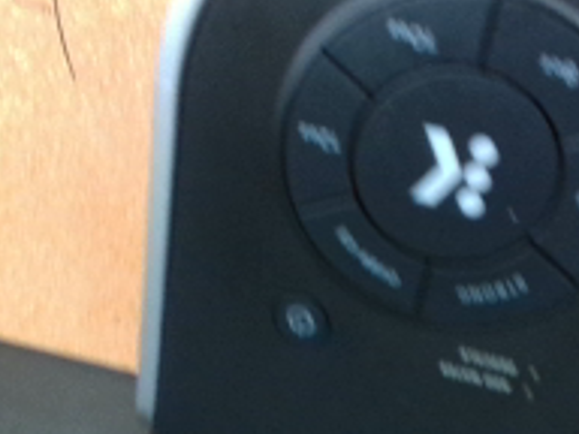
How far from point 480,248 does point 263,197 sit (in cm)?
4.4

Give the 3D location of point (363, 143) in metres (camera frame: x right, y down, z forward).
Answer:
(0.014, -0.014, 0.174)

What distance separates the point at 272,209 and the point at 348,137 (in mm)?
23

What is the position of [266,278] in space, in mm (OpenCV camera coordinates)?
(-5, 13, 195)

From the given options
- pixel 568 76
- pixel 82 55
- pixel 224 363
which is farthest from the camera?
pixel 82 55

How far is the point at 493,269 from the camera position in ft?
0.59

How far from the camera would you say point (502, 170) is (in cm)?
17.0

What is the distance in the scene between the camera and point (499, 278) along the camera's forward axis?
18.0 centimetres

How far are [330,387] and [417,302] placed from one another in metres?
0.03

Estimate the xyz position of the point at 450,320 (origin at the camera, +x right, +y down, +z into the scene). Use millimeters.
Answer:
(33, 21, 187)

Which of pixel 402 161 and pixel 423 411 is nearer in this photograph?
pixel 402 161

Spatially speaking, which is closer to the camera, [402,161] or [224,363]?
[402,161]

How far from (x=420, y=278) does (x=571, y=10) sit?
59mm

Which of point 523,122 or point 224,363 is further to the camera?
point 224,363

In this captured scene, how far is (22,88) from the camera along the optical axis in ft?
1.80

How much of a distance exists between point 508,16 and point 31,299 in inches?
20.14

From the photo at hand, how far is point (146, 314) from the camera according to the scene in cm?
20.8

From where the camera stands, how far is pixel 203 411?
21.6 centimetres

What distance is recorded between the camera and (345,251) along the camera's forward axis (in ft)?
0.61

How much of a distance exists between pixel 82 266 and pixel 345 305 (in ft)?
1.40

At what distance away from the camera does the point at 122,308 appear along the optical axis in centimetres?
60.3

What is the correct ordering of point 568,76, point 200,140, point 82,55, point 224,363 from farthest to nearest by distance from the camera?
point 82,55, point 224,363, point 200,140, point 568,76

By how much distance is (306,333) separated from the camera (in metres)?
0.20
